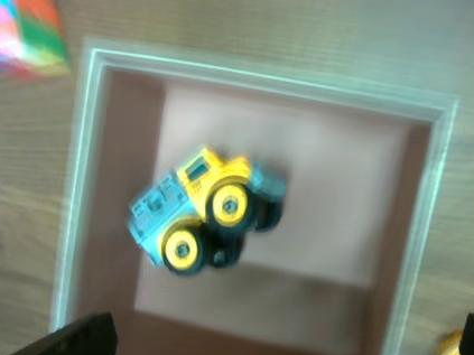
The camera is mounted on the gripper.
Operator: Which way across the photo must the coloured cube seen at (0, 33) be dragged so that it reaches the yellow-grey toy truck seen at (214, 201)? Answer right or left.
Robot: right
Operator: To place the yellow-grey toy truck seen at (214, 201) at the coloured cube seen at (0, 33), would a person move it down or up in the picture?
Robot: up
